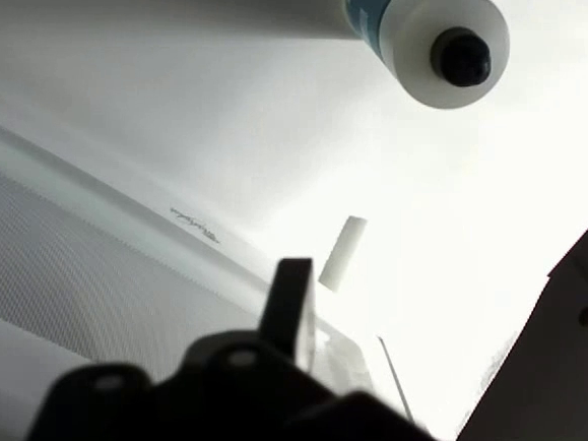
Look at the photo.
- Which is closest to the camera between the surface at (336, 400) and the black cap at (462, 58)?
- The surface at (336, 400)
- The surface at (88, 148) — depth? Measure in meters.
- 0.524 m
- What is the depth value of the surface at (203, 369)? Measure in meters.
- 0.115 m
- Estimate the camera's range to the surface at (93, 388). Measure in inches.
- 4.3 in
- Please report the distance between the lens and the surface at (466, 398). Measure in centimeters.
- 68.3 cm
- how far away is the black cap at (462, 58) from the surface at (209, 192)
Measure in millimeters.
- 276 mm
